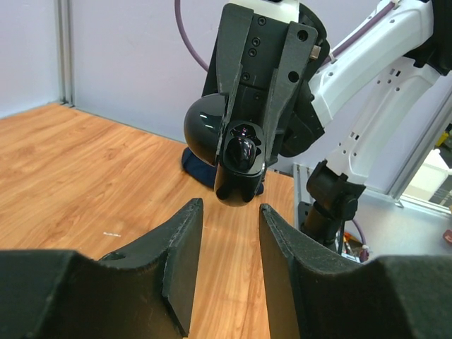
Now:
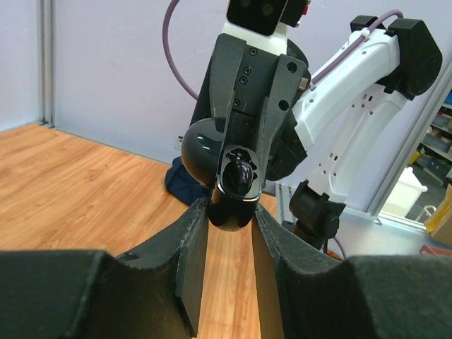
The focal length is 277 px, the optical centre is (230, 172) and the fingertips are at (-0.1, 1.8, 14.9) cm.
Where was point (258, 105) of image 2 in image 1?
[267, 78]
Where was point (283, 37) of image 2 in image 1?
[294, 2]
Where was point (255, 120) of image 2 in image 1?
[265, 94]
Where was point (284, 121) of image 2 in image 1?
[294, 94]
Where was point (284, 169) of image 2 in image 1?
[299, 145]
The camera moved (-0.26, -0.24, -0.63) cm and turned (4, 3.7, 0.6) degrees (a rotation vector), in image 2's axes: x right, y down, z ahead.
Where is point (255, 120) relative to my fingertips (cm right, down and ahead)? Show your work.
Same point in image 1: (265, 94)
Lens distortion: small
Corrected for the turn = (265, 94) rotated by (-4, -3.7, -0.6) degrees = (246, 115)
Shift in x = 246 - 255 = -9 px, too small to triangulate
Depth by eye ≈ 21.2 cm
Right of the camera = (x - centre x) · depth / focal length = (255 - 230) · 21.2 / 277 = 1.9 cm
Down from the camera = (y - centre y) · depth / focal length = (120 - 172) · 21.2 / 277 = -4.0 cm
From the fingertips = (right, down, depth) - fingertips = (1.9, -4.0, 21.2) - (-0.1, 1.8, 14.9) = (2.0, -5.8, 6.3) cm
If I closed now, would that point be between the fingertips? no
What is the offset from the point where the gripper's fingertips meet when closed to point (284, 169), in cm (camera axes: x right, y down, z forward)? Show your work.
Same point in image 1: (299, 145)
Lens distortion: small
Corrected for the turn = (299, 145) rotated by (-4, -3.7, -0.6) degrees = (280, 164)
Shift in y = 164 - 169 = -5 px, too small to triangulate
Depth by eye ≈ 33.1 cm
Right of the camera = (x - centre x) · depth / focal length = (284 - 230) · 33.1 / 277 = 6.5 cm
Down from the camera = (y - centre y) · depth / focal length = (169 - 172) · 33.1 / 277 = -0.4 cm
From the fingertips = (right, down, depth) - fingertips = (6.5, -0.4, 33.1) - (-0.1, 1.8, 14.9) = (6.6, -2.2, 18.2) cm
If I closed now, would that point be between the fingertips? no
